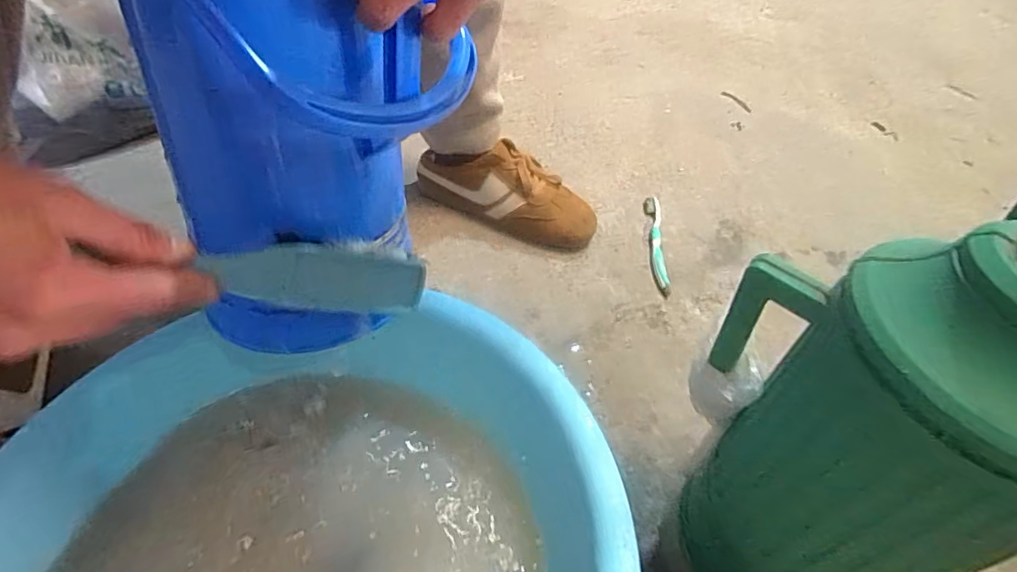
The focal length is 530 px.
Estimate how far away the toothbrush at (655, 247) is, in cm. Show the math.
Edges: (649, 196), (663, 298)
Real size across the line of sight ~ 13.5 cm
Size in pixels = sqrt((663 - 649)**2 + (298 - 196)**2) = 103 px
Depth = focal length * real size / size in pixels = 530 * 13.5 / 103 = 69.5 cm
